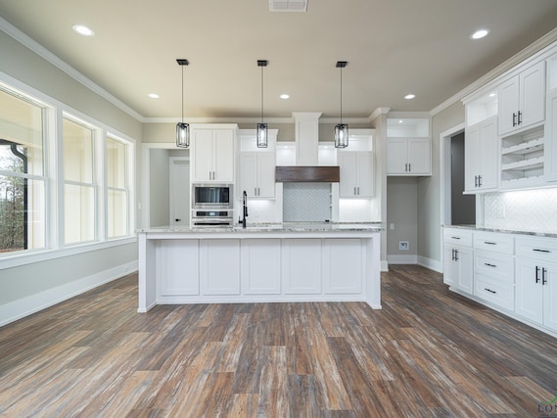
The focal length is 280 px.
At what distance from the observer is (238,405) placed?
162 centimetres

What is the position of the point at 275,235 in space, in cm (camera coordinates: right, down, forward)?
(-3, 30, 316)

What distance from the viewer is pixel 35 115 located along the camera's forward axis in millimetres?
3452

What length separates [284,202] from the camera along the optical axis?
5.71 metres

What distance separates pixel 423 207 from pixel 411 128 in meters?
1.65

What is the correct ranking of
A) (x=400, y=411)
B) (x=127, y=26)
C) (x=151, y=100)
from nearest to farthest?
1. (x=400, y=411)
2. (x=127, y=26)
3. (x=151, y=100)

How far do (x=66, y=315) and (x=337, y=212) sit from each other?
428 centimetres

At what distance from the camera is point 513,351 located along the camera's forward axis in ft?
7.07

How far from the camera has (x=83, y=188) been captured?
4255 mm

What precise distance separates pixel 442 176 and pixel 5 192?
6144 millimetres

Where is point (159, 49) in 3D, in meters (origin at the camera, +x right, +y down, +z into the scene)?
(-1.39, -1.87, 3.29)

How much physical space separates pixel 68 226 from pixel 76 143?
4.03 ft

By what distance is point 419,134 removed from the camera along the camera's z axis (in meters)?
5.52

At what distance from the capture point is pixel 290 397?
1.68 metres

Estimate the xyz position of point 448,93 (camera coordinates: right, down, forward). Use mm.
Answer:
(2825, -1909, 4433)

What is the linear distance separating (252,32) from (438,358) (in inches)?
137

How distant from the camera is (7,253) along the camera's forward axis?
119 inches

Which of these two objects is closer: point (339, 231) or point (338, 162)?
point (339, 231)

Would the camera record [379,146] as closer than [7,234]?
No

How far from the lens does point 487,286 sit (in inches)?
124

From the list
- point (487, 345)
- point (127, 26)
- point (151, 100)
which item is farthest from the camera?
point (151, 100)

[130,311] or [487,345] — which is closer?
[487,345]

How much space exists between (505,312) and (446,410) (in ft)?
6.80
